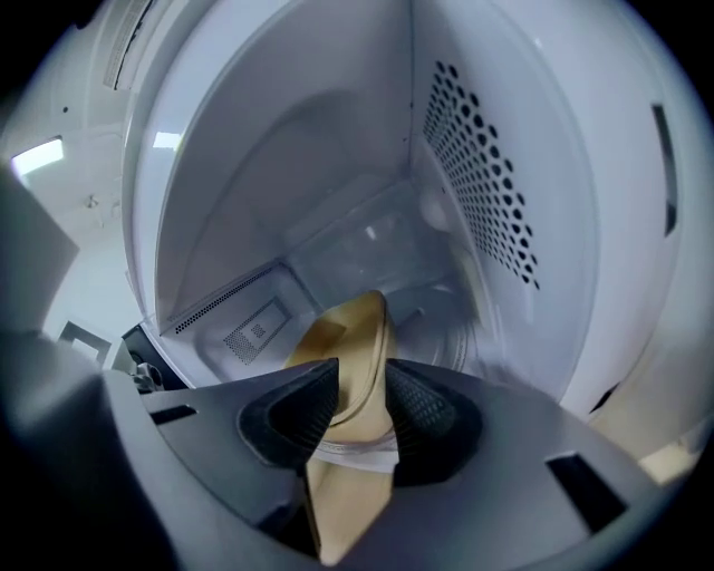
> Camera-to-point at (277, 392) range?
Roughly 5.8 cm from the viewpoint.
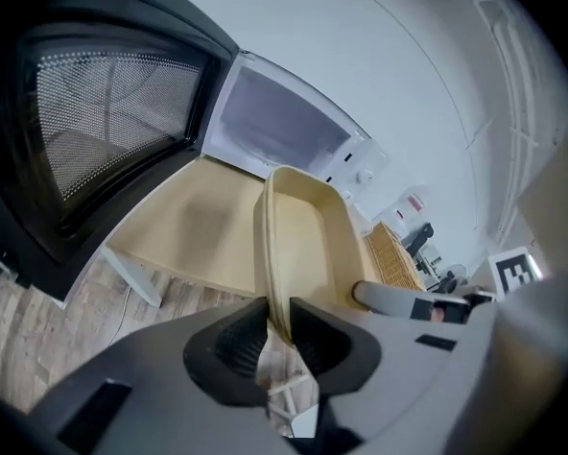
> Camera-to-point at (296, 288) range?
Roughly 14.7 cm from the viewpoint.
